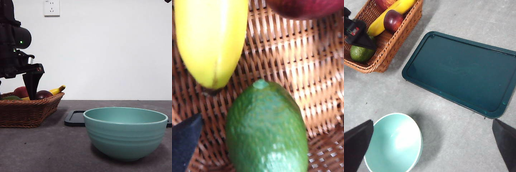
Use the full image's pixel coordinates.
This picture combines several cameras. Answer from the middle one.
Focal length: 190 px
In the wrist camera view, aligning the jaws with the wicker basket seen at (312,79) takes a move of 3 centimetres to the right and 1 centimetre up.
The distance between the lens and the yellow banana seen at (210,24) is 10 centimetres.
Measured sideways from the fingers, the position of the yellow banana seen at (210,24) is 4 centimetres to the left.
Looking down the gripper's axis, the fingertips are behind the wicker basket seen at (312,79) by 5 centimetres.
